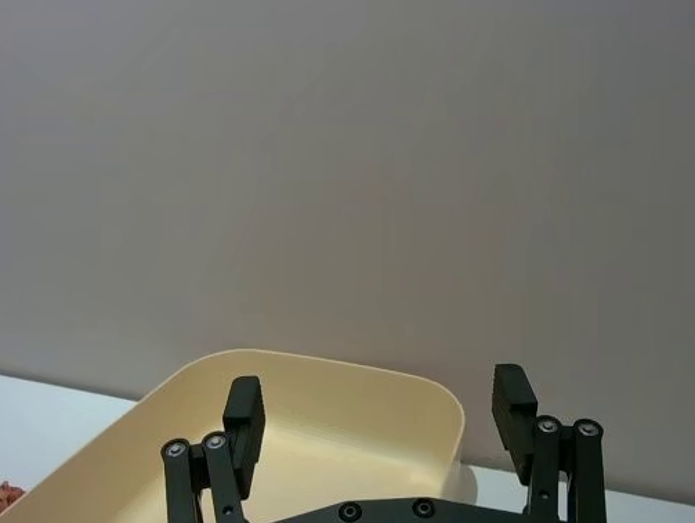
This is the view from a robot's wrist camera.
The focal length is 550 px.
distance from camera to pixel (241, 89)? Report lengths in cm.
36.7
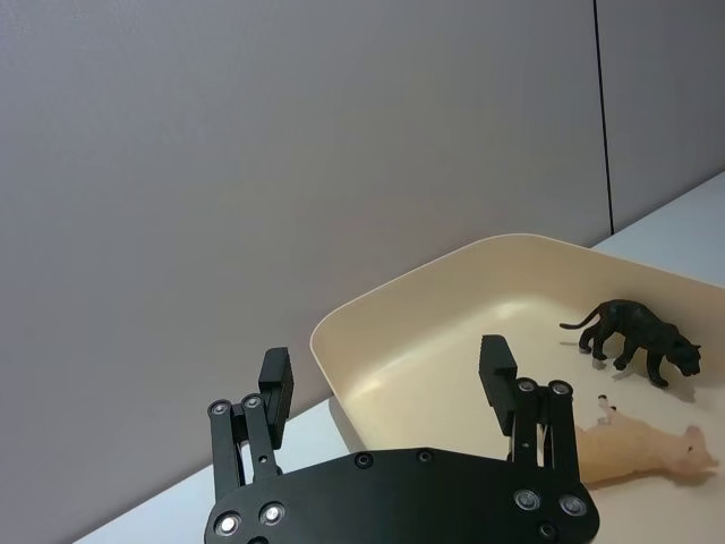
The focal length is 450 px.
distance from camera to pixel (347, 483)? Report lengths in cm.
11.6
